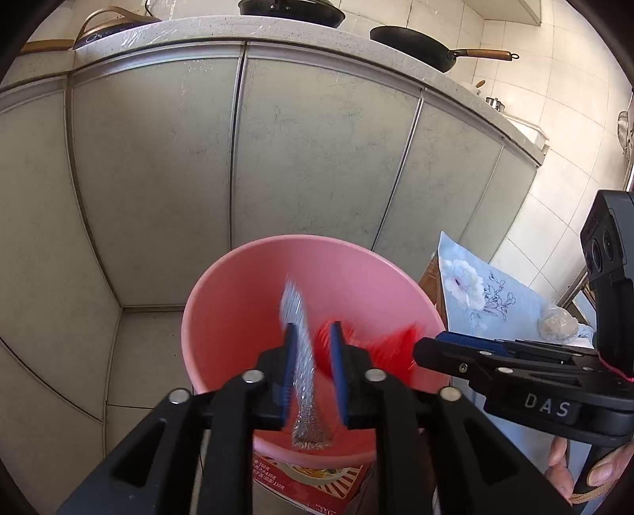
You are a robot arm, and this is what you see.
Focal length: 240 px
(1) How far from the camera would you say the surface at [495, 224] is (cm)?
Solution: 82 cm
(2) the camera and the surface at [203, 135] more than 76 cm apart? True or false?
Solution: false
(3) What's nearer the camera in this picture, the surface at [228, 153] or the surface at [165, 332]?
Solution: the surface at [228, 153]
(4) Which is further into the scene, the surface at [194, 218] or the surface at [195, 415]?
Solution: the surface at [194, 218]
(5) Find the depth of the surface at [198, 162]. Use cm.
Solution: 41 cm
